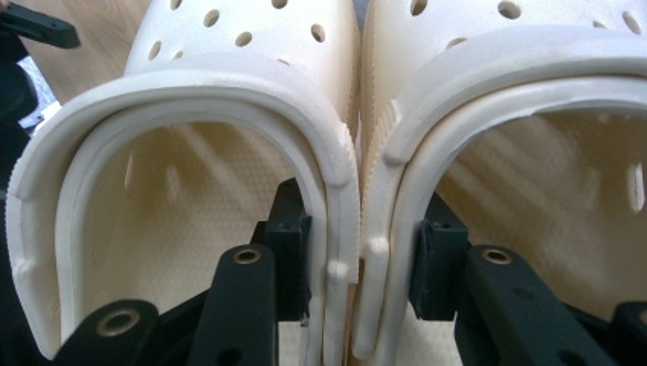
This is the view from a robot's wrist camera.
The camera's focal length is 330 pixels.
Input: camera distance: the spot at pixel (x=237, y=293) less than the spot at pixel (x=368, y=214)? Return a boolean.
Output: True
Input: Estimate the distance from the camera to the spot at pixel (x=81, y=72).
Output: 13.7 inches
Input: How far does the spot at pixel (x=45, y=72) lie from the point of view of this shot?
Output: 14.0 inches
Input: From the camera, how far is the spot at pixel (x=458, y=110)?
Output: 2.9 inches
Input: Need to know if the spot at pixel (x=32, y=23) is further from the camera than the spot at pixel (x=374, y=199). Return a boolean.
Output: True
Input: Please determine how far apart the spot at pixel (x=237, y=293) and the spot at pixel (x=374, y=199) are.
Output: 1.6 inches
